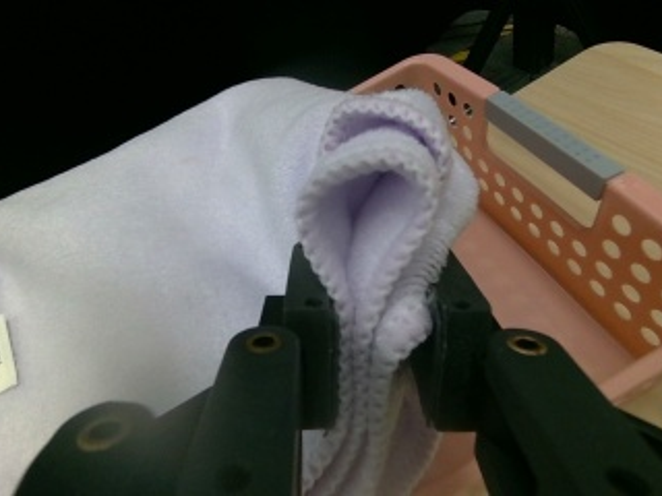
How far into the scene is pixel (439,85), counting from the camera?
It's about 10.6 inches away.
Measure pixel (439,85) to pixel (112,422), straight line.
Straight line: 10.2 inches.
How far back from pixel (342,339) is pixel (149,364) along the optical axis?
Pixel (149,364) is 2.6 inches farther back.
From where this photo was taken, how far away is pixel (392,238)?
Roughly 3.3 inches.
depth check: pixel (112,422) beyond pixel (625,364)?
Nope
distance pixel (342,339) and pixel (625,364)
Around 7.5 inches, point to point.
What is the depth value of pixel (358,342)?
I'd say 3.3 inches.
